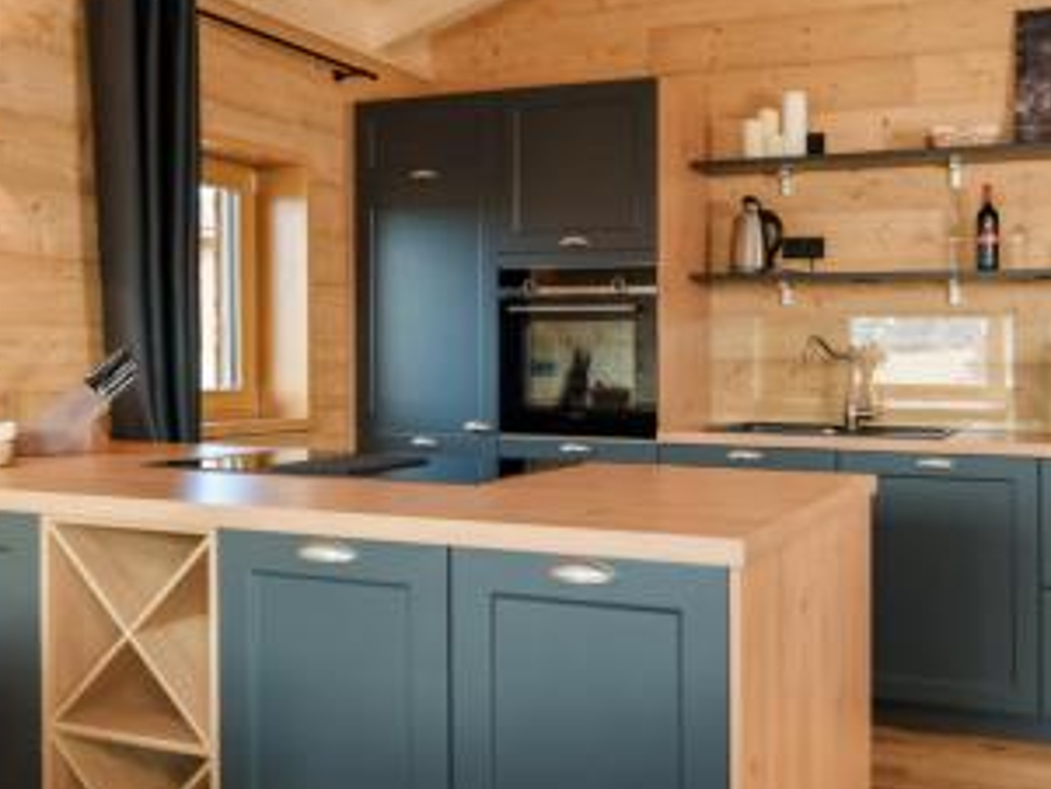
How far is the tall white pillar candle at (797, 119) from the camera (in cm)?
479.7
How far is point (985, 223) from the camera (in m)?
4.57
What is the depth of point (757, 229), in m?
4.90
